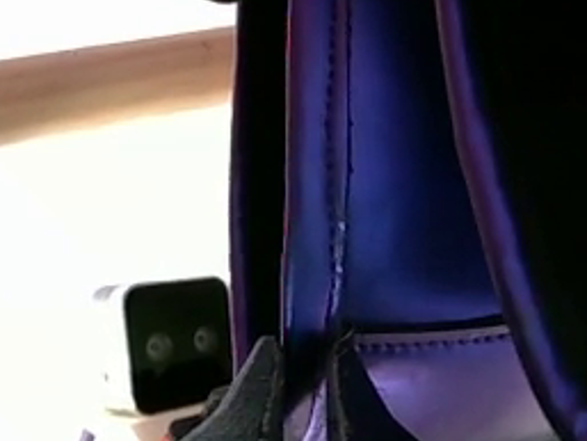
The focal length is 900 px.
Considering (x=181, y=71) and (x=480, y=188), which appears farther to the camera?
(x=181, y=71)

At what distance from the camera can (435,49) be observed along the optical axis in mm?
156

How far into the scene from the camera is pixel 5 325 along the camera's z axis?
749 millimetres

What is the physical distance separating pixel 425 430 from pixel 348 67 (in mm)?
67

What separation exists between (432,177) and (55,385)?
651 mm

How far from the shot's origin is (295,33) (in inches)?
6.05

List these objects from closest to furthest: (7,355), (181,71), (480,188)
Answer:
1. (480,188)
2. (181,71)
3. (7,355)

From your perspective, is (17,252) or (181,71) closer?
(181,71)

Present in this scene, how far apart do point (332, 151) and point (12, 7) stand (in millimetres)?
624

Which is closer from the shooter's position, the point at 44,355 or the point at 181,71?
the point at 181,71

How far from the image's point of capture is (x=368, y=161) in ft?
0.506

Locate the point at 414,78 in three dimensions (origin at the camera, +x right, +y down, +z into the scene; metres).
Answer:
(0.021, -0.024, 0.155)

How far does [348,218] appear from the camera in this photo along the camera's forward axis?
0.506ft

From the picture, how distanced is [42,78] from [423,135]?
0.608 feet

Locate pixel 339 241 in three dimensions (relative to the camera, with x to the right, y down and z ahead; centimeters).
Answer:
(0.8, 0.4, 15.3)

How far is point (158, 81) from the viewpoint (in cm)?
31.9

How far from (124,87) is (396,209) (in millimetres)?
180

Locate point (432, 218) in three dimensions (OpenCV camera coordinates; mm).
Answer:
(25, 0, 157)

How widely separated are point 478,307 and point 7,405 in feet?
2.135

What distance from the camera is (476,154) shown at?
116 millimetres

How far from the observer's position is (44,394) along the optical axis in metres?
0.747

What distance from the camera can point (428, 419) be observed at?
162 millimetres

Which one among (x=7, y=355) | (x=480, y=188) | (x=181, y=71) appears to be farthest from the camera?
(x=7, y=355)
